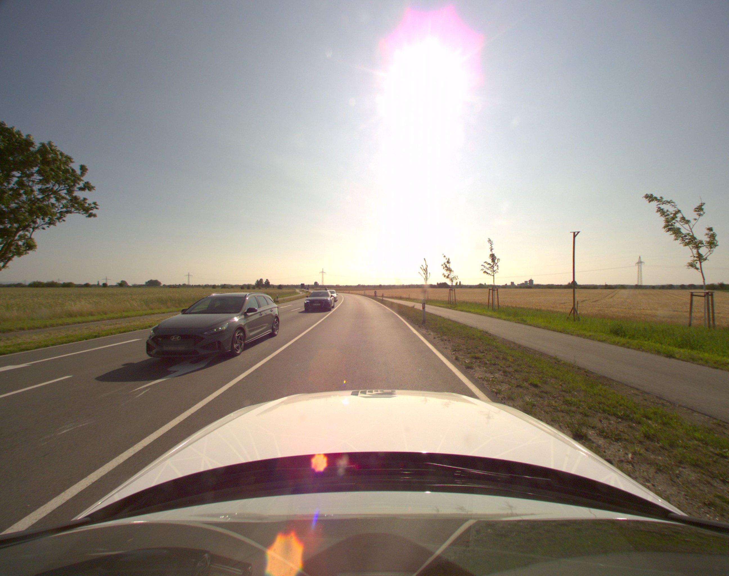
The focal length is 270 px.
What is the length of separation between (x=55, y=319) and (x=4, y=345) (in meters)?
10.9

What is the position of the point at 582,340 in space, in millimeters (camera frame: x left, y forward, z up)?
(-6857, 8805, -1724)

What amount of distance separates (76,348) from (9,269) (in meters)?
12.1

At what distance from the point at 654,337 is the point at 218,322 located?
41.7ft

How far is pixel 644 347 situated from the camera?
769 cm

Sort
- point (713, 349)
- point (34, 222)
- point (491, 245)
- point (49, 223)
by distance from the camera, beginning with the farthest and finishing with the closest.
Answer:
point (491, 245) > point (49, 223) > point (34, 222) > point (713, 349)

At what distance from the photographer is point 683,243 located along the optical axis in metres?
12.2

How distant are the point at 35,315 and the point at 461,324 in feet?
77.1

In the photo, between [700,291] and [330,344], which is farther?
[700,291]

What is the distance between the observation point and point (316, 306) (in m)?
19.1

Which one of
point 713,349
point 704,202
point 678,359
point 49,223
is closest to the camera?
point 678,359

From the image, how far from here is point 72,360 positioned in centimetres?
638

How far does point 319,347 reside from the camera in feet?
23.4

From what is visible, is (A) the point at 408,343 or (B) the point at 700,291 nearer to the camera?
(A) the point at 408,343

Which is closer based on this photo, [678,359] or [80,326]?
[678,359]

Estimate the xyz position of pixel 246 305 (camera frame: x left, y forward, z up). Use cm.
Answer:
(369, 819, -57)

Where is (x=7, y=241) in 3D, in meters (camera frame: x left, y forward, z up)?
(19.07, 14.35, 2.33)

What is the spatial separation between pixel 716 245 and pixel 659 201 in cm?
272

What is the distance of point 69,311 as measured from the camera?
1740cm

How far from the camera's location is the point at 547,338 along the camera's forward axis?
29.7 ft

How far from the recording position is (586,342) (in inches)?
332

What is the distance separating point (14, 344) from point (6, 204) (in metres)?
8.02

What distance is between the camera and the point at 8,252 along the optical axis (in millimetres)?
13498
